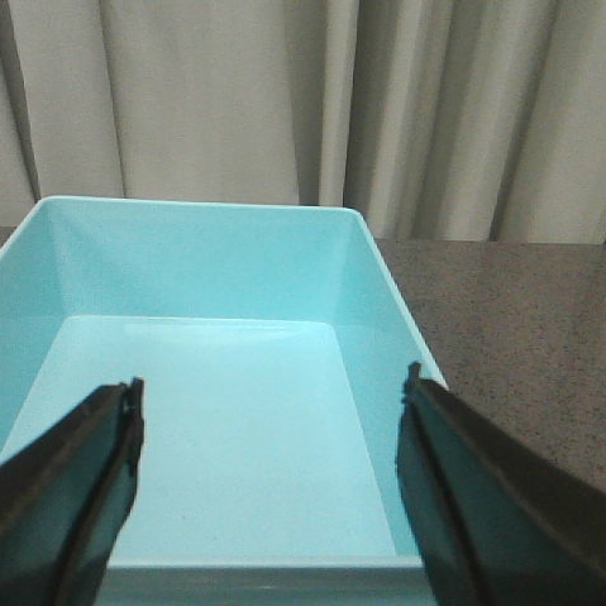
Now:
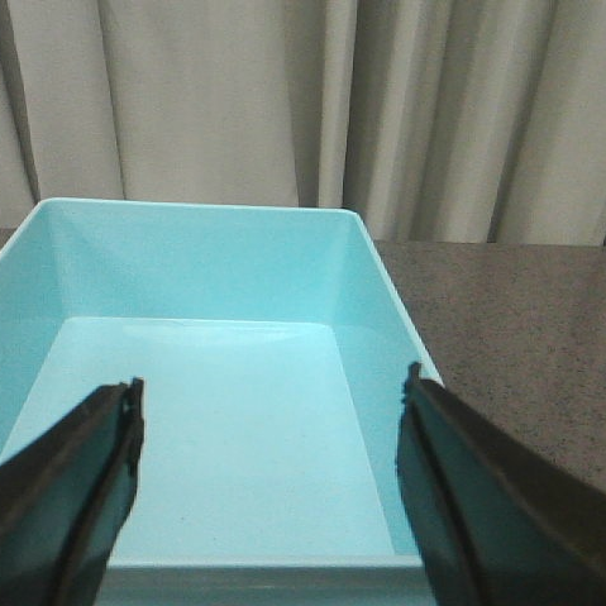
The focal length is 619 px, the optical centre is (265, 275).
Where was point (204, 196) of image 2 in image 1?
[205, 195]
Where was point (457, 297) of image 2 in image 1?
[458, 296]
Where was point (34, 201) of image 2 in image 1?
[35, 199]
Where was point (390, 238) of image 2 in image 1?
[391, 237]
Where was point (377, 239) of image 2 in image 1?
[378, 238]
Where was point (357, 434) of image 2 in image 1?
[358, 433]
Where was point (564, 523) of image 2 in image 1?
on the gripper
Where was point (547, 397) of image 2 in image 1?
[548, 396]
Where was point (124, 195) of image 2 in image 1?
[125, 193]
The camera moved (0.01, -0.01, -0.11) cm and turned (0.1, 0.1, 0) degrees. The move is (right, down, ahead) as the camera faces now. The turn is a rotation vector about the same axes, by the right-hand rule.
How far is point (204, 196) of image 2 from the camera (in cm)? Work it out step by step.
In image 1: (205, 195)
Lens distortion: small
Corrected for the turn = (205, 195) rotated by (-0.1, -0.1, 0) degrees = (204, 196)
Shift in x = 204 - 204 = 0 px, too small to triangulate
Depth by eye ~ 66.7 cm
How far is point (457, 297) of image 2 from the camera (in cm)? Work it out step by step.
In image 1: (458, 296)
Lens distortion: small
Corrected for the turn = (458, 296) rotated by (-0.1, -0.1, 0) degrees = (457, 297)
Shift in x = 457 - 457 = 0 px, too small to triangulate
Depth by eye ~ 57.7 cm
